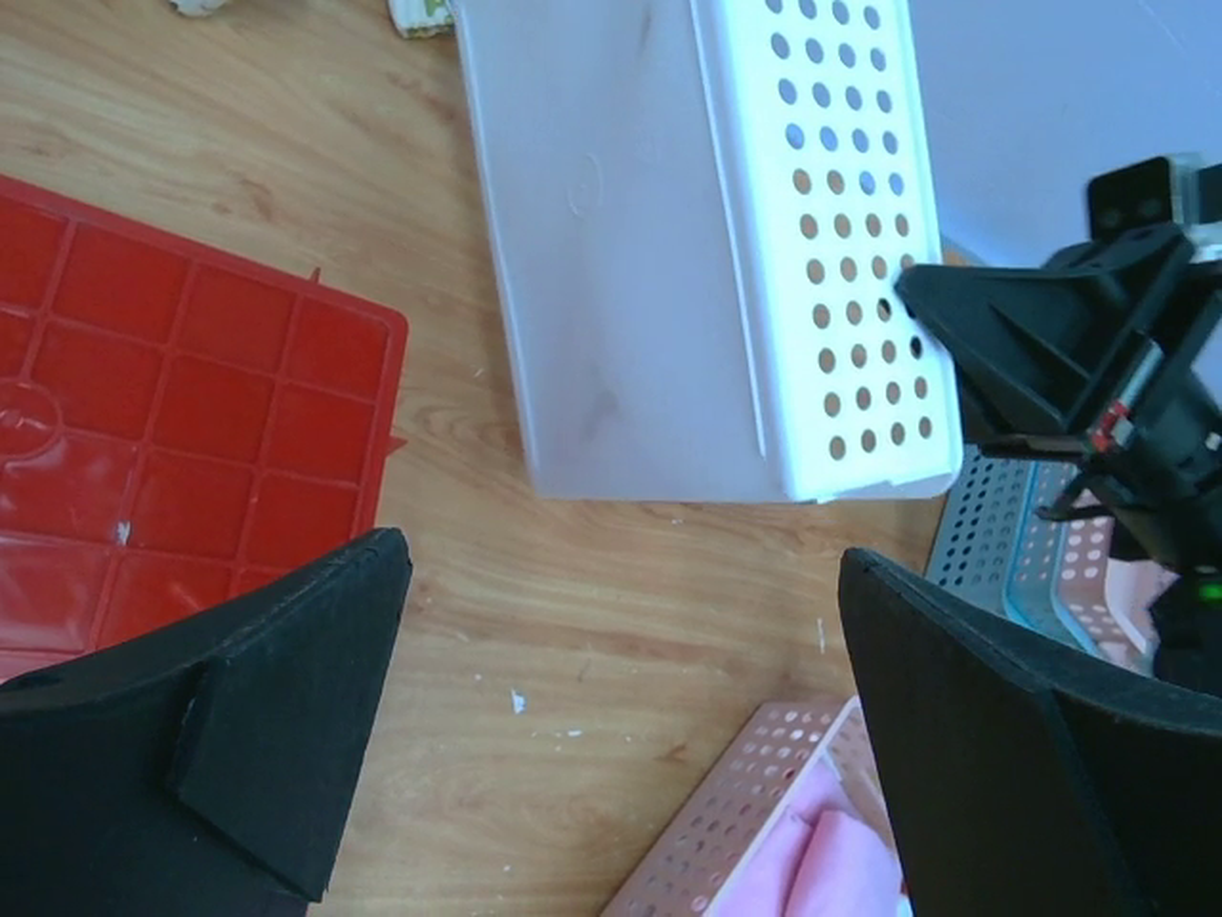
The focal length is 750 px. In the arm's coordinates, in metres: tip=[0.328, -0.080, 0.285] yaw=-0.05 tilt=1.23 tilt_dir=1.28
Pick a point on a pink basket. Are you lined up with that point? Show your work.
Pink basket: at (732, 810)
Spot straight below the gripper: (320, 624)
Gap right in the picture ≈ 0.231 m
Gap up in the picture ≈ -0.095 m
Picture right, in the arm's axes = (cos(yaw), sin(yaw)) = (cos(-0.05), sin(-0.05)) = (0.999, -0.050)
Picture up, in the arm's axes = (-sin(yaw), cos(yaw)) = (0.050, 0.999)
Move = gap right × picture right + gap up × picture up = 0.231 × (0.999, -0.050) + (-0.095) × (0.050, 0.999) = (0.226, -0.106) m
Target = tip + move = (0.328, -0.080) + (0.226, -0.106) = (0.554, -0.186) m
Length of the move = √(0.226² + (-0.106)²) = 0.250 m
Lined up (within 0.02 m)? 0.250 ≥ 0.02, so no
